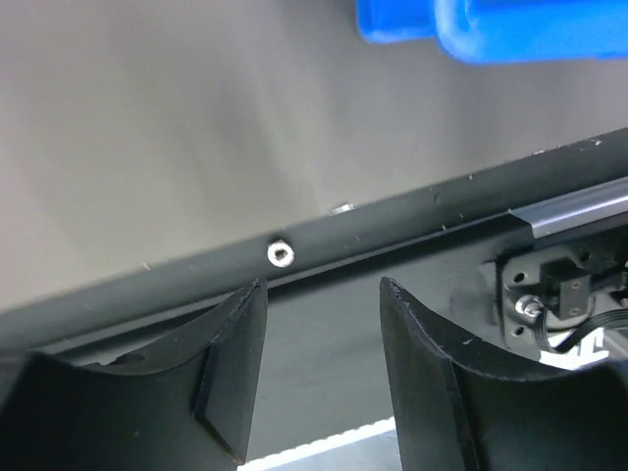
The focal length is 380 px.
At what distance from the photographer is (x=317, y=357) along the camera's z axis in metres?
0.228

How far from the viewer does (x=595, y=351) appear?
24.7cm

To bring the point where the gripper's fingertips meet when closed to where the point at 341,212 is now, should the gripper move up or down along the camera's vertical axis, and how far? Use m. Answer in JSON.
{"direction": "up", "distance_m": 0.032}

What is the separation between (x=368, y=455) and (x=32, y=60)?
0.309 m

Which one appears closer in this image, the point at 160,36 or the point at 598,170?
the point at 160,36

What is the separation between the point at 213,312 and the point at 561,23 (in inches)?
4.39

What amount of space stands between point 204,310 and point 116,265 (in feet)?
0.174

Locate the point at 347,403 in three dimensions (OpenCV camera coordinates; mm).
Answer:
(19, 110, 251)

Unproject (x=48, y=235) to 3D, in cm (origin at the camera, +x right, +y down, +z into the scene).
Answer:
(-12.5, 0.0, 17.5)

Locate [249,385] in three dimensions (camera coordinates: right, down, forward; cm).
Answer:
(-2.1, 4.6, 11.7)

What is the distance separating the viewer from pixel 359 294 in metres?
0.214

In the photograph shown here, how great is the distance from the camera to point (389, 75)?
6.58 inches

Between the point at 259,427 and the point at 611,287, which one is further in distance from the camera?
the point at 259,427

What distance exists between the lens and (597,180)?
22.2 cm

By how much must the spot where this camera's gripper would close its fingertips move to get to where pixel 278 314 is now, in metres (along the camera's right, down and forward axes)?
(-0.024, 0.024, 0.063)

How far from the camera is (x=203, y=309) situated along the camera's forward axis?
0.215 metres

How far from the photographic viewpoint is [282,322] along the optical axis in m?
0.214

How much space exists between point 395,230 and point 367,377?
0.096 meters

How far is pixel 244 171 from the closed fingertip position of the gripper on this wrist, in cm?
6.6

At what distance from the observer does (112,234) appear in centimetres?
17.9

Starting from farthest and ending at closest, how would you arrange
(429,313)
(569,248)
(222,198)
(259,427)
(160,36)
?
1. (259,427)
2. (569,248)
3. (222,198)
4. (160,36)
5. (429,313)

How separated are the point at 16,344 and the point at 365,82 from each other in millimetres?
234

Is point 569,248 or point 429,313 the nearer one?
point 429,313

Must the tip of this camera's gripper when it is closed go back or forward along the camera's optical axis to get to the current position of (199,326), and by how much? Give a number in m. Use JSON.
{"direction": "back", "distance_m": 0.055}

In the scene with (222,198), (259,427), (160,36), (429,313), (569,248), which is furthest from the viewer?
(259,427)

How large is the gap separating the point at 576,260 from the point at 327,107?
16.4cm

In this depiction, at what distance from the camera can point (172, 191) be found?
0.175m
